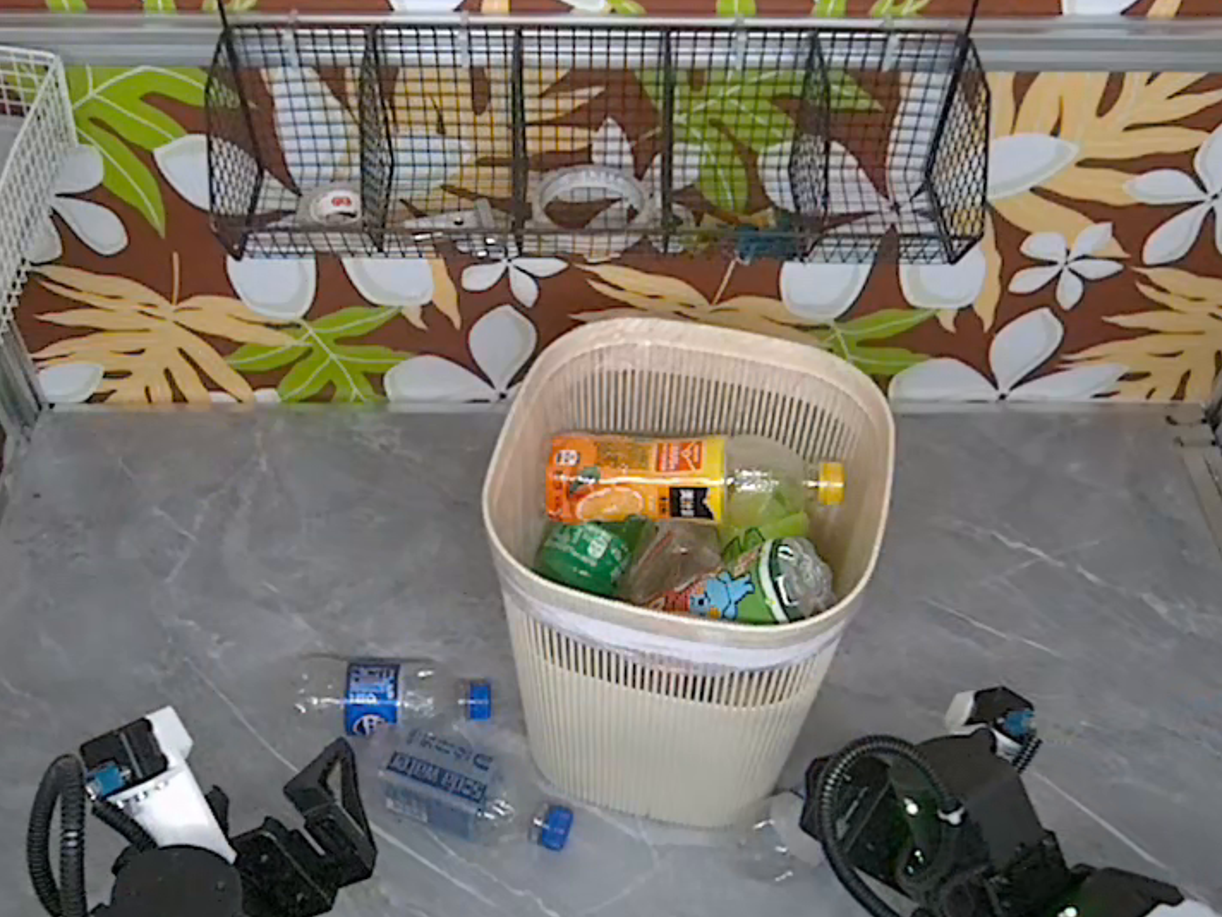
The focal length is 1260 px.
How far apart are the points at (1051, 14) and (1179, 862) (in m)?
0.641
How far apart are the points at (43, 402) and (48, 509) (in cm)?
14.3
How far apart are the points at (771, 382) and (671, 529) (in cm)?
12.4
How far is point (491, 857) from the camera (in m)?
0.940
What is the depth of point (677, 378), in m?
0.896
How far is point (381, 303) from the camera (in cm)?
117.0
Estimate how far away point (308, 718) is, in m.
0.965
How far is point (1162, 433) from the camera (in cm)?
122.5
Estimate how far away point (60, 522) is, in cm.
114.7
